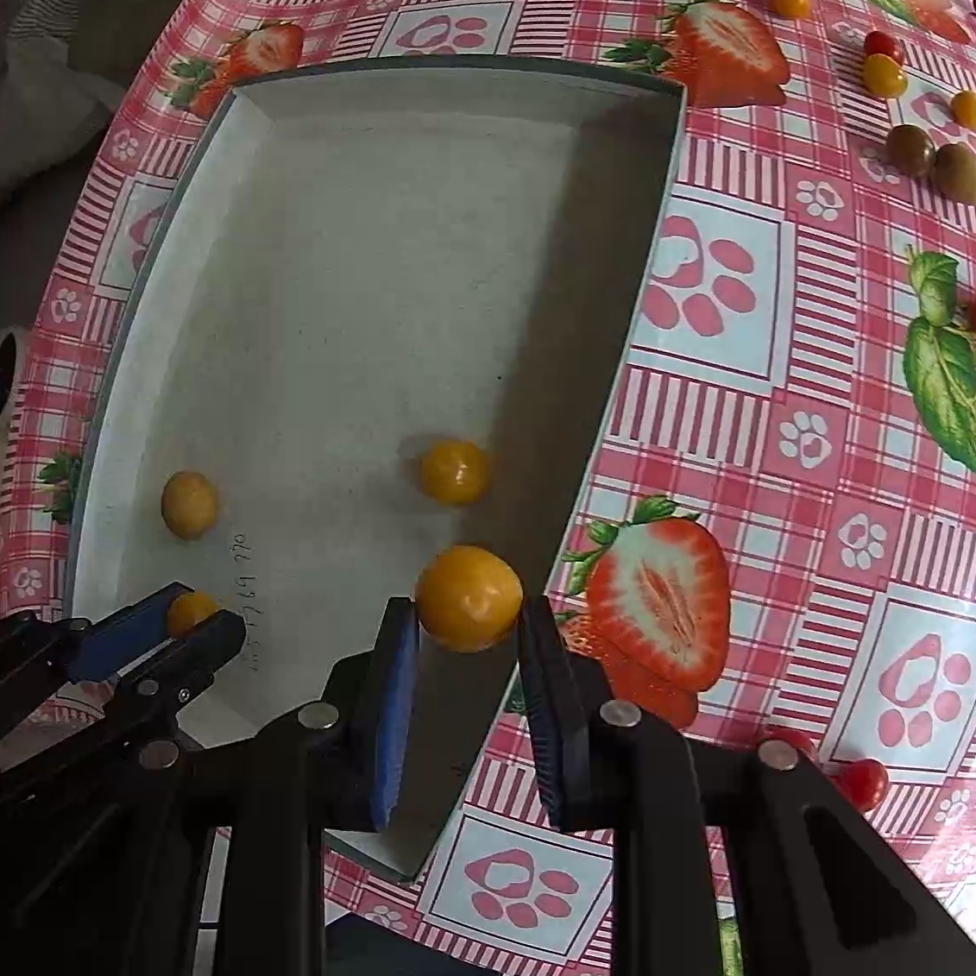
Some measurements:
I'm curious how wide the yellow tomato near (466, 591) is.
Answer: 23 millimeters
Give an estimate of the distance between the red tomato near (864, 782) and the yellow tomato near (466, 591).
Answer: 159 millimeters
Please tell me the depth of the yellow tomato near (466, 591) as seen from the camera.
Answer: 114 millimeters
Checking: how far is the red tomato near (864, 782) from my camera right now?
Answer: 122 millimeters
